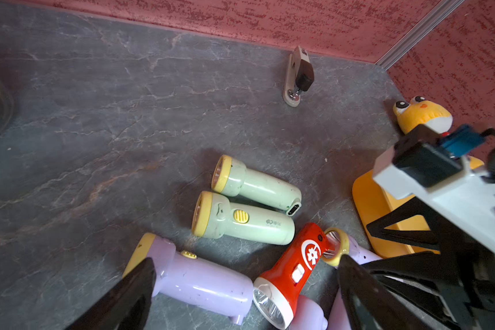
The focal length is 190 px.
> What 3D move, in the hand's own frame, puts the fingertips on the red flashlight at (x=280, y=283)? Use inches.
You'd move 1.4in to the right, 4.4in down and 2.3in forward.
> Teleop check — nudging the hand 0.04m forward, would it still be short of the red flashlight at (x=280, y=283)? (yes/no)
Yes
